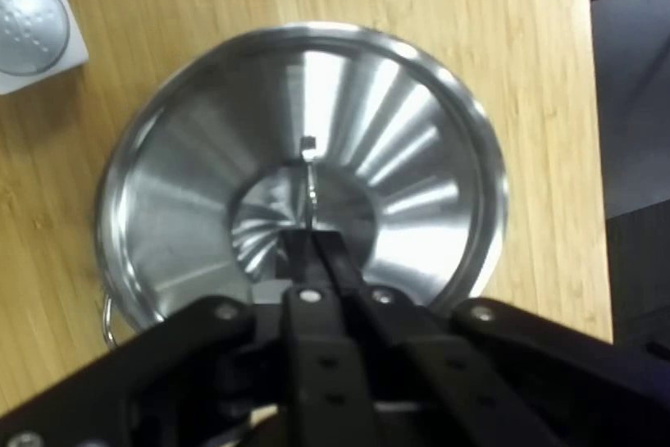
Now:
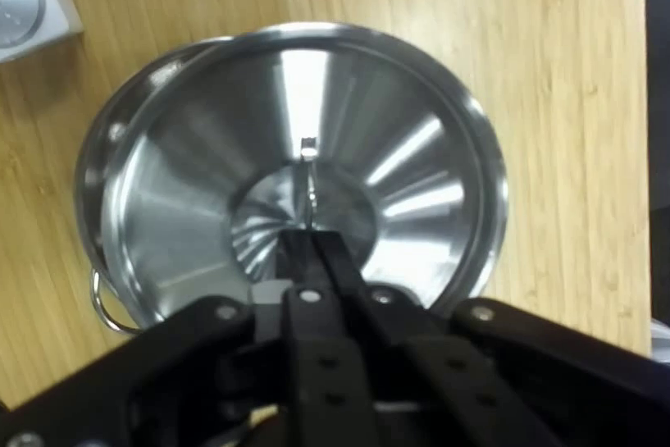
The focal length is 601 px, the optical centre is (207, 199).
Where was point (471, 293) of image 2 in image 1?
moved
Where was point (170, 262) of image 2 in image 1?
moved
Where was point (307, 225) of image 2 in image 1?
moved
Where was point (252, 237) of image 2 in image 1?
moved
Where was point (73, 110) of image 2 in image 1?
[72, 142]
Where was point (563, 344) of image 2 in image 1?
on the gripper
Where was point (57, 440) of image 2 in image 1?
on the gripper
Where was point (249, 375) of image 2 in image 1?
on the gripper
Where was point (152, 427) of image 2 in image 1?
on the gripper
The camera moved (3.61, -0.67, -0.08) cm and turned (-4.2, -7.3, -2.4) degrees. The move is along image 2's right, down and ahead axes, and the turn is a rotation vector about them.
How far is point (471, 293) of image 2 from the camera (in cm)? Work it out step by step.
Same point in image 1: it moved, so can't triangulate
Estimated depth: about 18.3 cm
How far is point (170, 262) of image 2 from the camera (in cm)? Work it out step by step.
Same point in image 1: it moved, so can't triangulate
Estimated depth: about 18.3 cm
